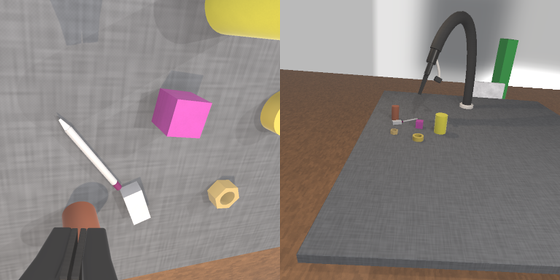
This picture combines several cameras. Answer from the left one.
remaining TCP advance to the block at (x=180, y=113) - 11.7cm
the cylinder at (x=262, y=7) axial distance ahead of gripper - 7.3cm
alignment offset from the gripper's centerline to the cylinder at (x=262, y=7) - 11.3cm to the right, then 11.8cm up
gripper advance to level with the nut - 19.0cm
L/R offset from the jaws to the nut - 15.2cm to the right
jaw alignment to the block at (x=180, y=113) - 7.5cm to the right, then 4.5cm up
